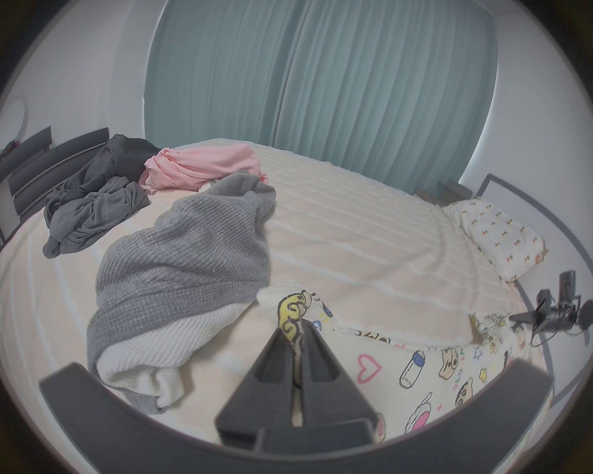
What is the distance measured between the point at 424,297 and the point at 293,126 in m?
1.302

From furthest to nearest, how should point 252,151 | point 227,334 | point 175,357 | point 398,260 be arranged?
point 252,151
point 398,260
point 227,334
point 175,357

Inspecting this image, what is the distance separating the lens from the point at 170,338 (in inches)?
2.83

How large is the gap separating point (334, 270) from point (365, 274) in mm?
53

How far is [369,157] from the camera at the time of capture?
1110 millimetres

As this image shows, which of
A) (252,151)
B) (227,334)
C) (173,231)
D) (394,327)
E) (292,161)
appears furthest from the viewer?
(292,161)

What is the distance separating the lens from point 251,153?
0.338 metres

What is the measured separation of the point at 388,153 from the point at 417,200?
0.476 metres

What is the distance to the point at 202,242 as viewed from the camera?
0.367ft

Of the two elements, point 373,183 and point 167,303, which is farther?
point 373,183

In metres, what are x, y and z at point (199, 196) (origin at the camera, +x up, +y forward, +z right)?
(0.036, 0.129, -0.086)

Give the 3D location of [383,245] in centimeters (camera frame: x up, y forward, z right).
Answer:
(-2.0, 32.3, 19.2)

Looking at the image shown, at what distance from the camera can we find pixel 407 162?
1056 millimetres

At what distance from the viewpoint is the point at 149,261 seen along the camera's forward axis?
0.263ft

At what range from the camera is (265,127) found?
1.109 metres

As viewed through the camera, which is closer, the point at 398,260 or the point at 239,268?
the point at 239,268

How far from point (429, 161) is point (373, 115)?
0.632 meters

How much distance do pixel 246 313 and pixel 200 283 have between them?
2.96 inches

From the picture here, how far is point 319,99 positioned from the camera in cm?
93.0

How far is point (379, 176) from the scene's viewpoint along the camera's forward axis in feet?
3.860

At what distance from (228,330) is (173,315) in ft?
0.250

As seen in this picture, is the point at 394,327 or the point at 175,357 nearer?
the point at 175,357

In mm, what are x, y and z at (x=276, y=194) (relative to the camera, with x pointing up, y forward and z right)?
(109, 404, -48)
